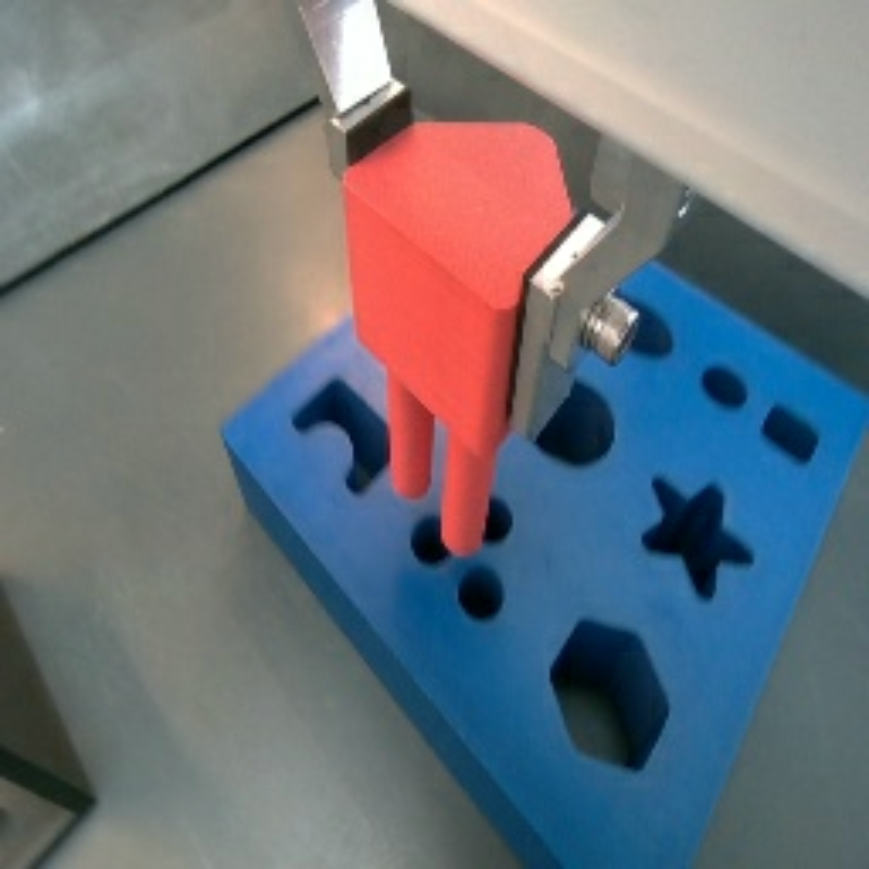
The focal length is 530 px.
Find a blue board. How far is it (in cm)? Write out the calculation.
Position in the image: (595, 673)
Edge pixels: (390, 691), (806, 364)
Apparent size = √((806 − 390)² + (691 − 364)²) = 529 px
Real size ≈ 24.1 cm
Distance from the camera = focal length × real size ÷ apparent size = 530 × 24.1 ÷ 529 = 24.1 cm
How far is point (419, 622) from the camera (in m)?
0.207
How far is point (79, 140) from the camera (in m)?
0.392
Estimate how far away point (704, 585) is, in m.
0.243
